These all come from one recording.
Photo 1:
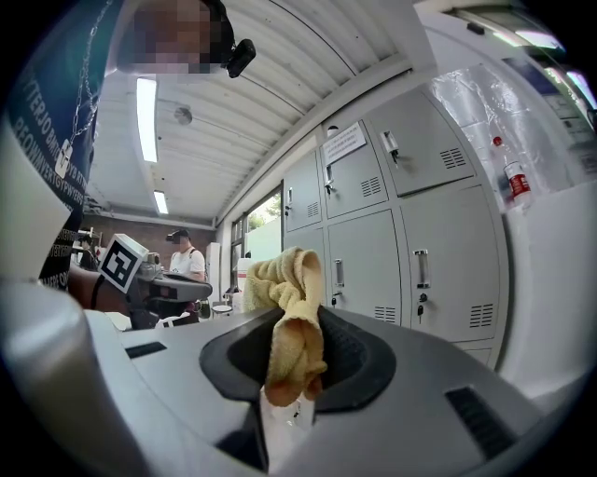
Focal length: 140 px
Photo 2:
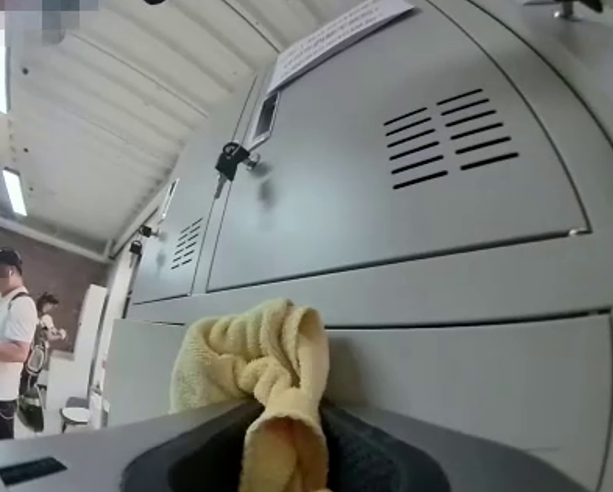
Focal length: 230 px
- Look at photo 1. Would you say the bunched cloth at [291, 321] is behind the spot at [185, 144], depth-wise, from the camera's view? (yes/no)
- no
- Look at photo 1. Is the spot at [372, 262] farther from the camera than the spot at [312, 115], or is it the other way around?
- the spot at [312, 115]
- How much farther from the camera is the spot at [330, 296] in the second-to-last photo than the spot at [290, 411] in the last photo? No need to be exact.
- 48 cm
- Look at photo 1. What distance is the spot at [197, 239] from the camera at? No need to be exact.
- about 425 cm
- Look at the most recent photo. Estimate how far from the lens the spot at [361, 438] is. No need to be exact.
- about 6 cm
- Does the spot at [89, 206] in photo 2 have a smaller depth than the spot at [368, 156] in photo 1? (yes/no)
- no
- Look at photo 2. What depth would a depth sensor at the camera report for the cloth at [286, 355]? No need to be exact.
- about 10 cm
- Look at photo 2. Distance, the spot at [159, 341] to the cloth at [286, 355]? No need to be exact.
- about 22 cm
